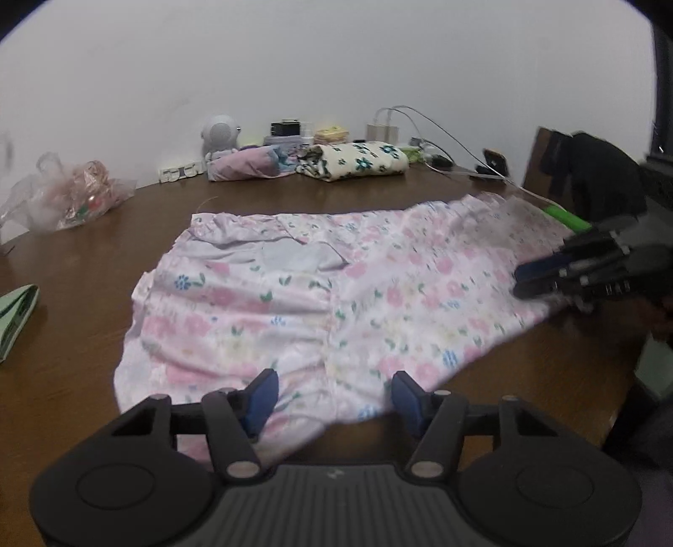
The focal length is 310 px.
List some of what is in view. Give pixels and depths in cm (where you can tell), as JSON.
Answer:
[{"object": "crinkled plastic bag", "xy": [76, 198]}, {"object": "folded cream flowered cloth", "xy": [358, 162], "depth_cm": 51.1}, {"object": "gathered waistband", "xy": [236, 223]}, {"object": "brown wooden table", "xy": [84, 379], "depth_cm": 15.4}]

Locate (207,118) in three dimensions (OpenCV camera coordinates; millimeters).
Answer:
(-297, -420, 583)

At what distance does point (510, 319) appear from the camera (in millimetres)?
209

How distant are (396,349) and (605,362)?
0.562 ft

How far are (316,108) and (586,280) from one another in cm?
74.1

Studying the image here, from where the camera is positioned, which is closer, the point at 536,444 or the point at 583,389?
the point at 536,444

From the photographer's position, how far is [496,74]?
848mm

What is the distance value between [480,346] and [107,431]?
0.650 ft

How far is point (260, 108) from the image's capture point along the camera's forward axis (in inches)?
24.72

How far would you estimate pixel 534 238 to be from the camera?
1.023 feet

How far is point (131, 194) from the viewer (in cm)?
50.6

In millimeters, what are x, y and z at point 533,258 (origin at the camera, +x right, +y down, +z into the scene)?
(206, -47, 282)

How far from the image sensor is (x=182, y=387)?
141mm

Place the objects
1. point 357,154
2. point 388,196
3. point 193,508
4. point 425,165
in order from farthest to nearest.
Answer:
point 425,165
point 357,154
point 388,196
point 193,508

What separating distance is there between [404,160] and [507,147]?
870 millimetres

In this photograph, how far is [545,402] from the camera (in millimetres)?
150

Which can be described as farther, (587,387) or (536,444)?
(587,387)

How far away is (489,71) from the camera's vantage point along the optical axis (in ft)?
2.722
